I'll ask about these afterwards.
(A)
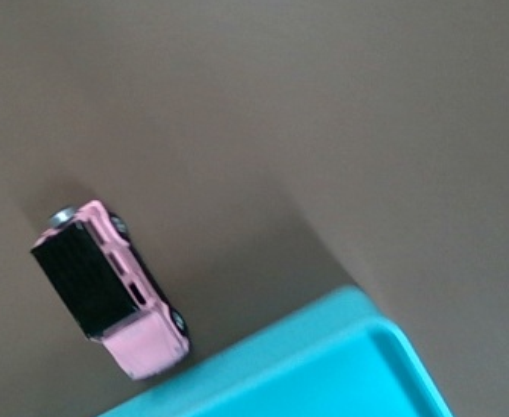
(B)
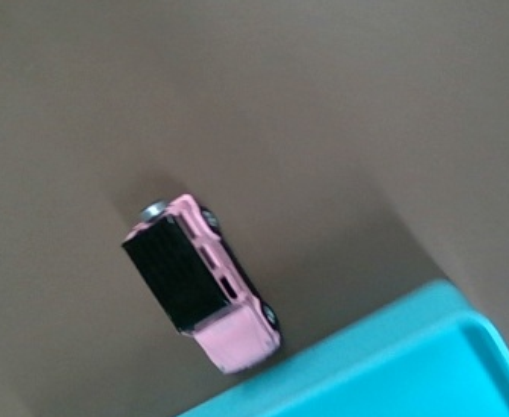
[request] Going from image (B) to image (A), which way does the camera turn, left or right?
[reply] right
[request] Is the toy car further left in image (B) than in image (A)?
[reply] no
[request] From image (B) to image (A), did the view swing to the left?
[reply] no
